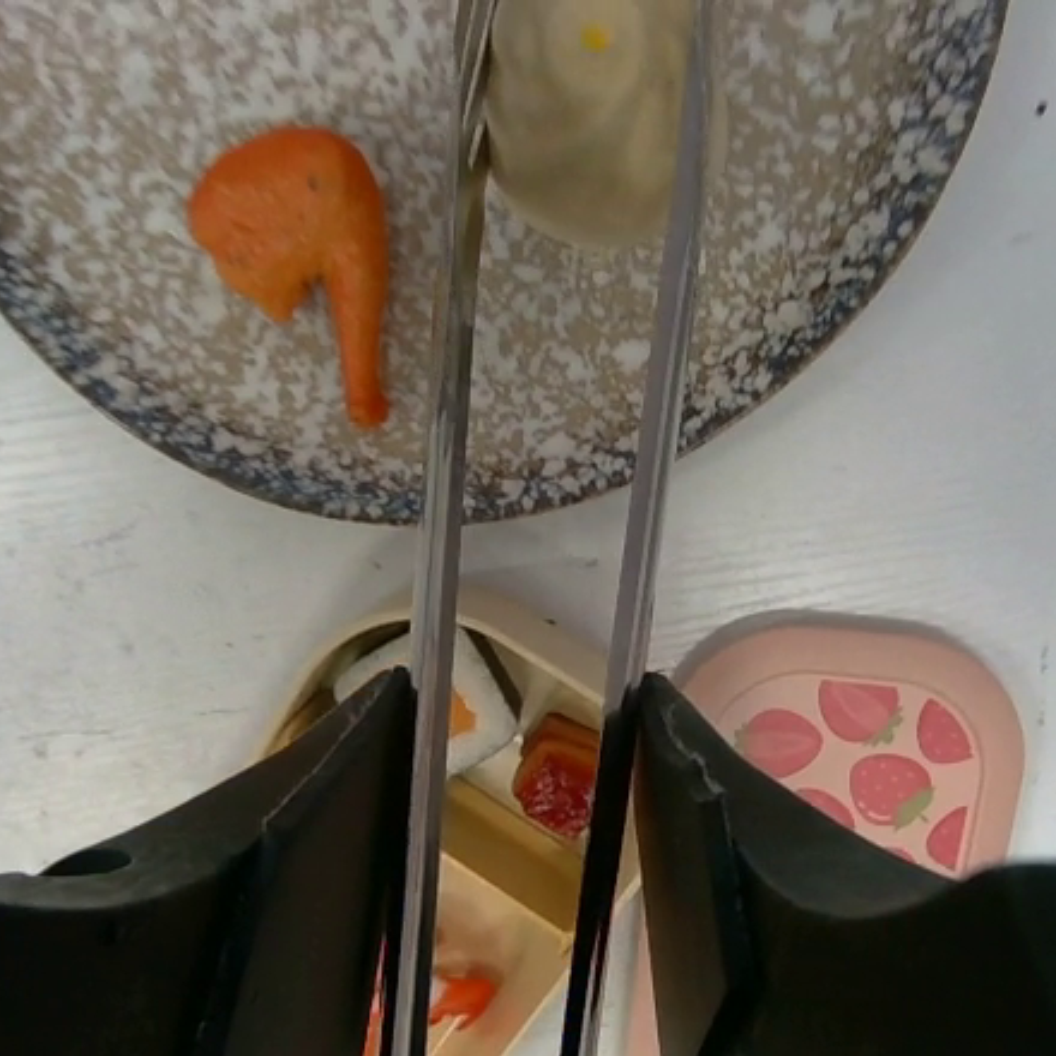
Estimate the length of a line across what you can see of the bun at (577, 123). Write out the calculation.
Real span: about 3.0 cm
Endpoints: (488, 123), (678, 123)
Apparent span = 678 - 488 = 190 px
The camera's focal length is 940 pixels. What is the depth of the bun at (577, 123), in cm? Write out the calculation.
Distance from the camera = focal length * real span / apparent span = 940 * 3.0 / 190 = 14.8 cm
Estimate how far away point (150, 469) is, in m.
0.270
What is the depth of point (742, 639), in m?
0.266
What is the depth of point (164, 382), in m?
0.249
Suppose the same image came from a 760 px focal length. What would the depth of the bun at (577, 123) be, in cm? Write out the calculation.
Distance from the camera = focal length * real span / apparent span = 760 * 3.0 / 190 = 12.0 cm
